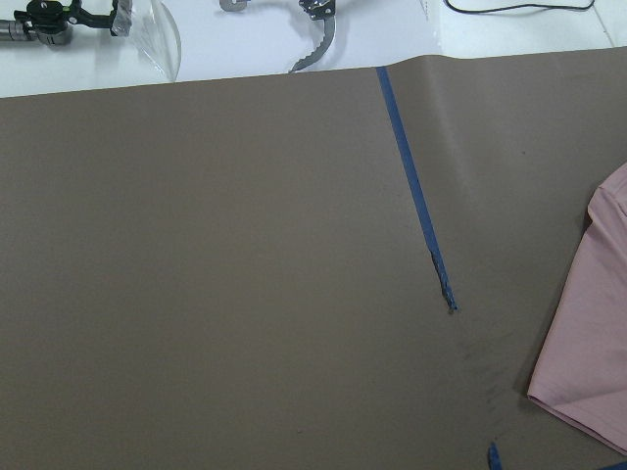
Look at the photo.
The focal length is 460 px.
Operator: The point at (446,131) is how far from the camera?
Robot: About 44.8 cm.
Operator: The point at (100,340) is how far from the camera?
Robot: About 34.7 cm.
Operator: The point at (72,43) is how far from the camera?
Robot: About 54.4 cm.
Operator: The point at (522,420) is how far from the camera?
Robot: About 36.4 cm.
Operator: The point at (355,383) is how far from the camera?
Robot: About 35.8 cm.
Operator: The point at (488,223) is how far from the camera?
Robot: About 42.0 cm.
